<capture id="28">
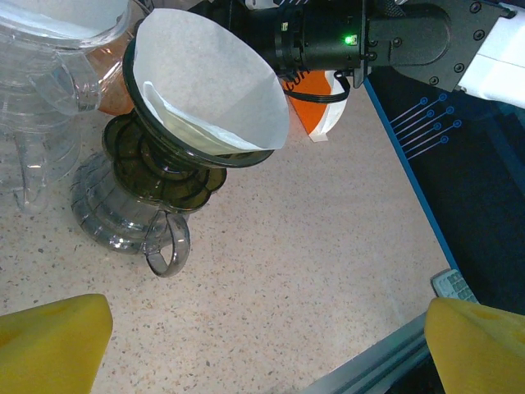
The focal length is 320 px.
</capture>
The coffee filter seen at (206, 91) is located 0.182 m from the end effector's fingertips.
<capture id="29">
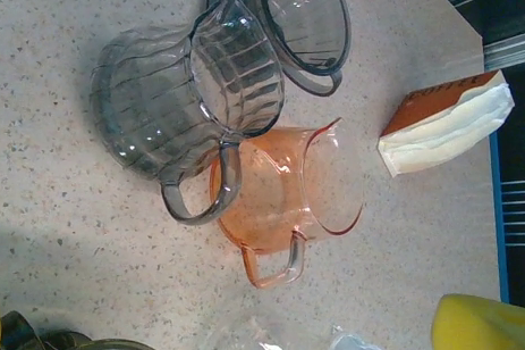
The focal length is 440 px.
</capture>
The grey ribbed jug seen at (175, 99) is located 0.164 m from the end effector's fingertips.
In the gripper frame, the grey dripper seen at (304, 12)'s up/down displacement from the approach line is 0.011 m up.
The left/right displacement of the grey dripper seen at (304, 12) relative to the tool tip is 0.074 m right.
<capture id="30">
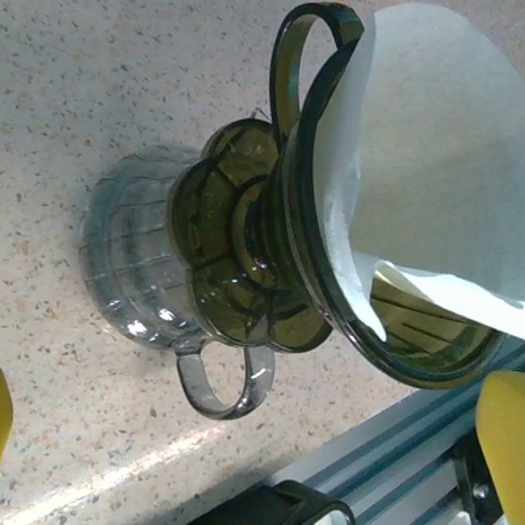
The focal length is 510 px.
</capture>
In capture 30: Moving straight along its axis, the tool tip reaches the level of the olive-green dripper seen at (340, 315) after 0.030 m.
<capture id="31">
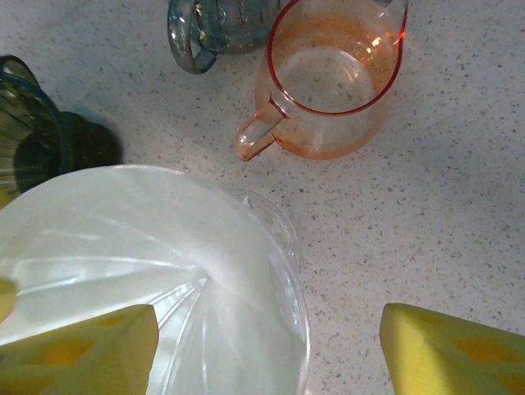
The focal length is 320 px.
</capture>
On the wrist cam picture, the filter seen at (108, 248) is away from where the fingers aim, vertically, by 0.005 m up.
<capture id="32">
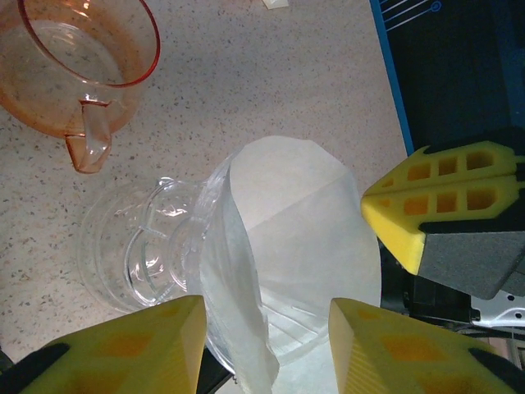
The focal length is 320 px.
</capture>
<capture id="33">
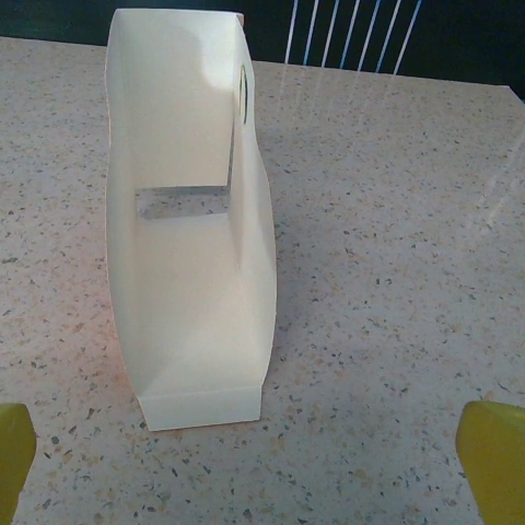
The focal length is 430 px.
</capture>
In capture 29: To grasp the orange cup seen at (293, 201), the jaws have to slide right.
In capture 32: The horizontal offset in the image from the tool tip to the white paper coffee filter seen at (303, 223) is 0.019 m right.
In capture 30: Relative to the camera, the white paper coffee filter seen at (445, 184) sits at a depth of 0.181 m.
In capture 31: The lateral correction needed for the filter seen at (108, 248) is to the left.
